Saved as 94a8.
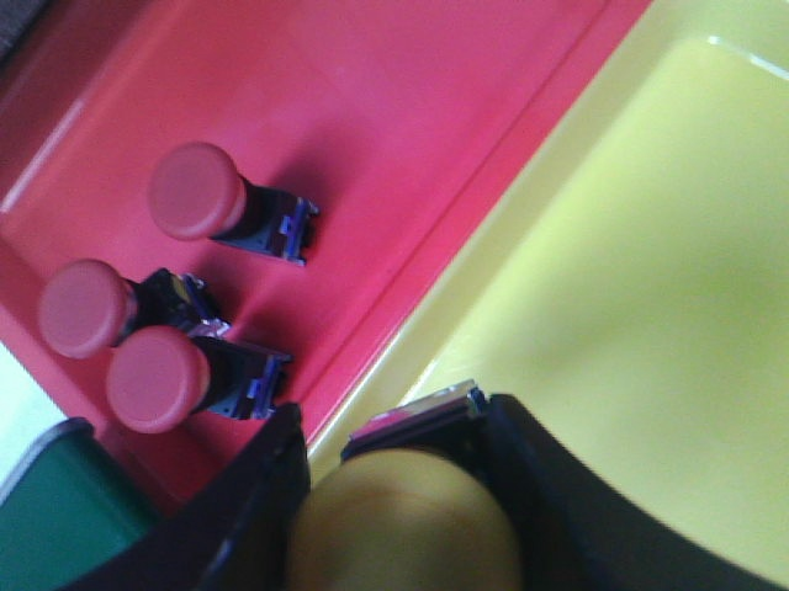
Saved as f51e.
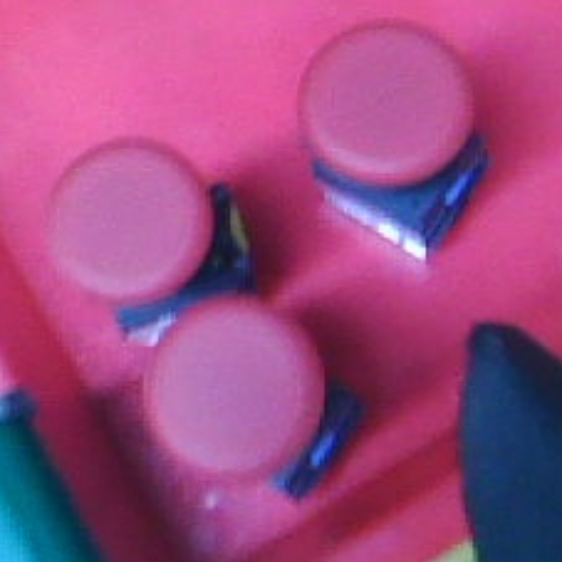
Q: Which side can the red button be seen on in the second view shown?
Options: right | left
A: right
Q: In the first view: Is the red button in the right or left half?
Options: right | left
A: left
